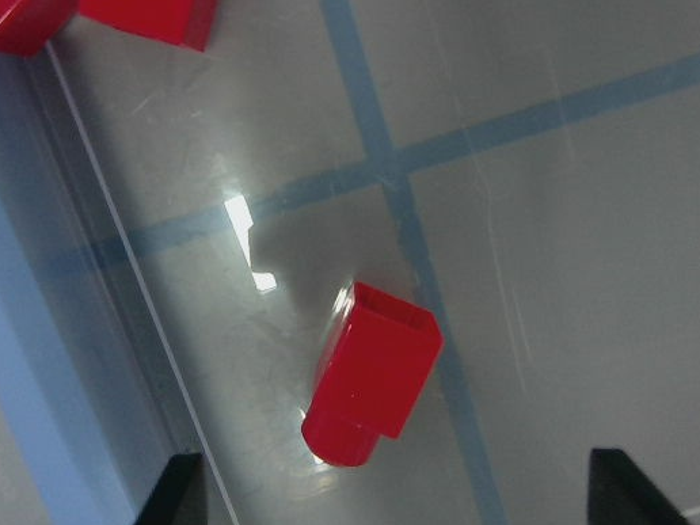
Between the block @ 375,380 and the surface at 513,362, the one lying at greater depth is the surface at 513,362.
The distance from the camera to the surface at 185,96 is 8.5 inches.
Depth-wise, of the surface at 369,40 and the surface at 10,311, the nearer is the surface at 10,311.
